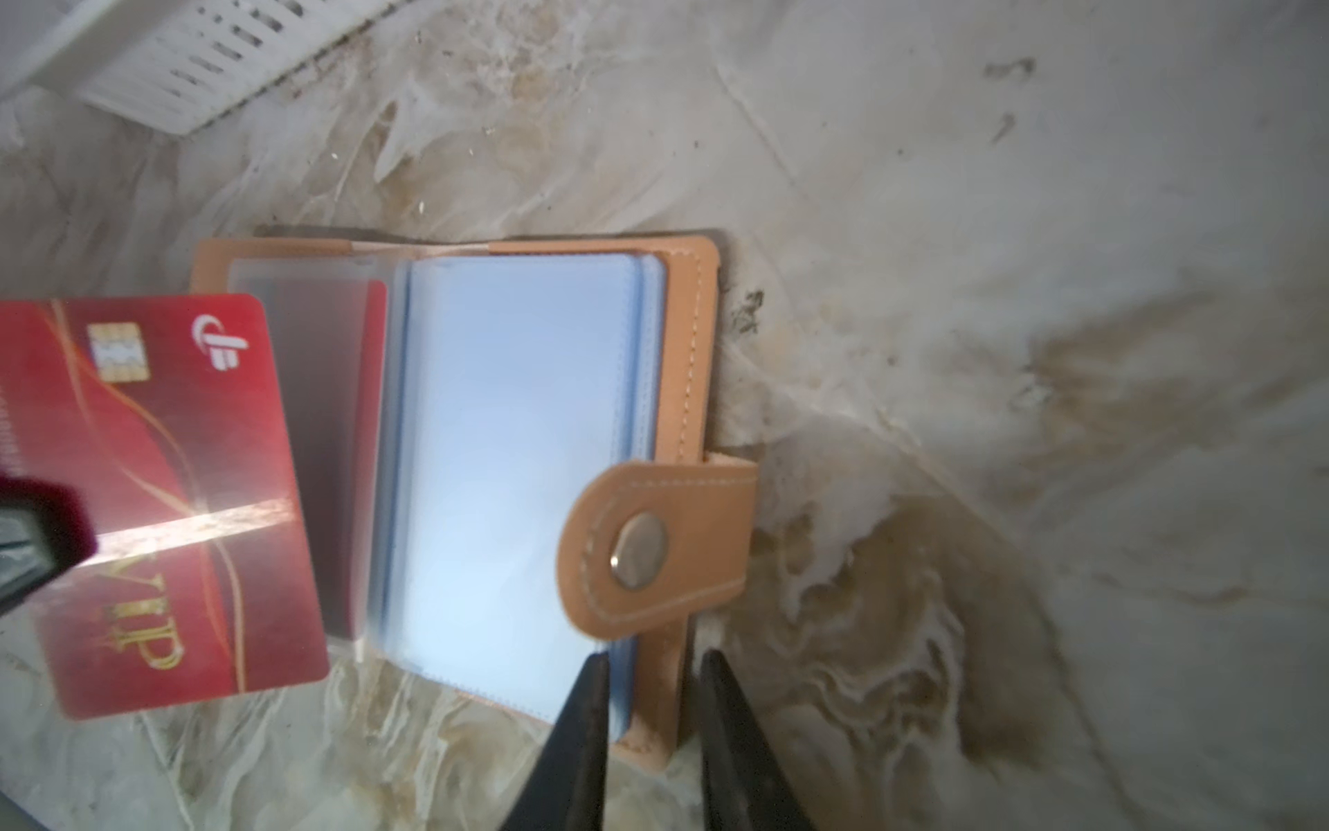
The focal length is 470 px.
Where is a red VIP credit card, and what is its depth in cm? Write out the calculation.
Location: (140, 402)
Edges: (115, 298), (189, 701)
Size in the image = √((189 − 115)² + (701 − 298)²) = 410 px
Physical size ≈ 8.2 cm
Depth = focal length × physical size / size in the image = 470 × 8.2 / 410 = 9.4 cm
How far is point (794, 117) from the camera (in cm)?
9.3
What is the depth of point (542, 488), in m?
0.102
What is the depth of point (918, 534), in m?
0.084
